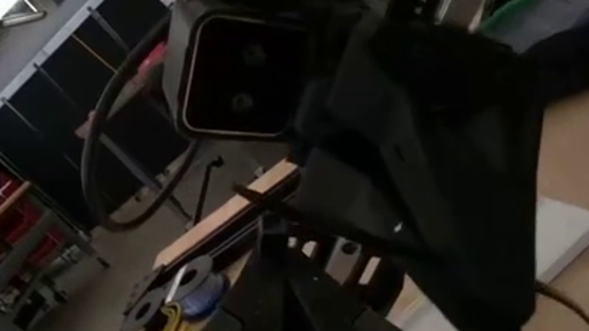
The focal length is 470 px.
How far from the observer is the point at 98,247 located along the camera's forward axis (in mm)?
4274

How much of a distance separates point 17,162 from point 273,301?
16.074ft

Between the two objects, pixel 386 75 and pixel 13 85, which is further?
pixel 13 85

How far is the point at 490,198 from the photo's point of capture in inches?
4.32

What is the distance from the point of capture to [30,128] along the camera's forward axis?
163.62 inches

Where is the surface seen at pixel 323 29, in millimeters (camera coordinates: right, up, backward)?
(10, 48, -170)

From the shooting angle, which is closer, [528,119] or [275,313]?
[275,313]

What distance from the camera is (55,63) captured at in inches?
159.45

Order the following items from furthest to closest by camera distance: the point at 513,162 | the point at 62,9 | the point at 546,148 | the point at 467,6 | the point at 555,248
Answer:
the point at 62,9, the point at 546,148, the point at 555,248, the point at 467,6, the point at 513,162

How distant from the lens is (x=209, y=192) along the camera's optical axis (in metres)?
3.37

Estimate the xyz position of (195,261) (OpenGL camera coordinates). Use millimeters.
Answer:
(-113, -109, -516)

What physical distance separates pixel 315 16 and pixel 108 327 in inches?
115.99

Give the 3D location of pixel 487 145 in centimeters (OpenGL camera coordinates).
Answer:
(4.8, 0.5, -12.2)

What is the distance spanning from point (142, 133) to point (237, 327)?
3.82m

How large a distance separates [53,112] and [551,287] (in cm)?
460.5

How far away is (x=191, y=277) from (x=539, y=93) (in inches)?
17.06

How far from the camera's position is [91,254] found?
12.403ft

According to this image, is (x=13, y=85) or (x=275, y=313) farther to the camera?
(x=13, y=85)

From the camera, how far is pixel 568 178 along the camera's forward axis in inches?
12.54

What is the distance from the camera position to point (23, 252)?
326.2 centimetres

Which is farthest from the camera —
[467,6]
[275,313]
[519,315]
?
[467,6]

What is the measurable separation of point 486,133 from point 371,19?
1.81 inches

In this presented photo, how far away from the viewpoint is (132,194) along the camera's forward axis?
450.9cm
